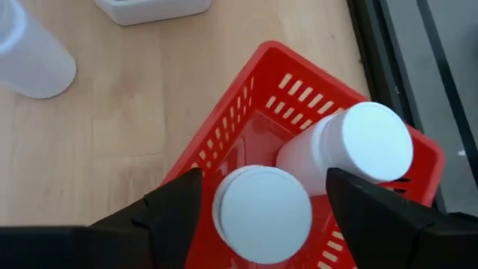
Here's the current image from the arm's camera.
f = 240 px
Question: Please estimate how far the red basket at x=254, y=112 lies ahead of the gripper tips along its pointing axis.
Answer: Approximately 6.8 cm.

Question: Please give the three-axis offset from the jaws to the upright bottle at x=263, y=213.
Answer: 0.2 cm to the left; 0.4 cm down; 2.0 cm back.

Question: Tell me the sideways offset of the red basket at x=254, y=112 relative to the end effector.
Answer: 0.1 cm to the left.

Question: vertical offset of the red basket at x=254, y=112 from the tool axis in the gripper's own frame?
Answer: 1.2 cm up.

